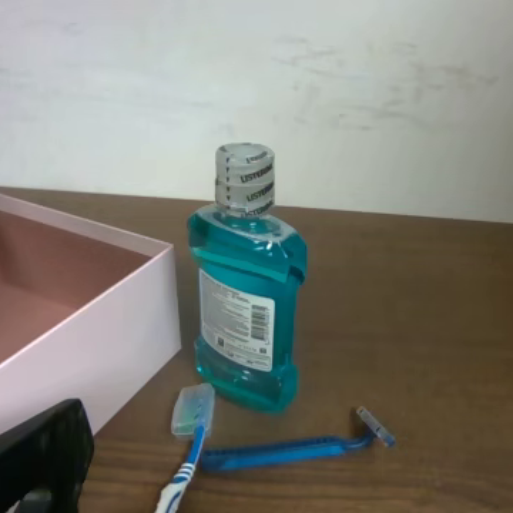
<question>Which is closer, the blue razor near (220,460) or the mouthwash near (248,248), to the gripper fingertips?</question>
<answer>The mouthwash.</answer>
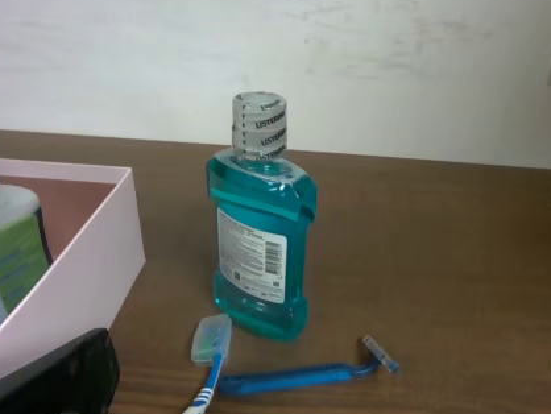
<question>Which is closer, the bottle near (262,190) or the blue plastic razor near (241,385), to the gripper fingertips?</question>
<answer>The bottle.</answer>
